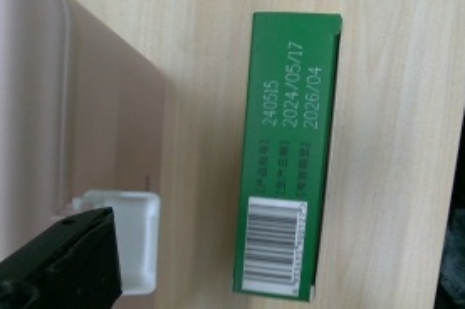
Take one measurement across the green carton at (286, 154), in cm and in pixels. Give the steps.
True span ≈ 2.7 cm
Edge pixels: (244, 151), (328, 158)
Apparent span = √((328 − 244)² + (158 − 151)²) = 84 px
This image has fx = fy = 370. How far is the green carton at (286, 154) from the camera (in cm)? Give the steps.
Distance from the camera = focal length × true span ÷ apparent span = 370 × 2.7 ÷ 84 = 11.9 cm
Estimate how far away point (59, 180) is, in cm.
14.1
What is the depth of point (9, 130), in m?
0.12
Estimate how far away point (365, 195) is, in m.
0.26
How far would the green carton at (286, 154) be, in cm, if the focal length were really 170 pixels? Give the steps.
Distance from the camera = focal length × true span ÷ apparent span = 170 × 2.7 ÷ 84 = 5.5 cm
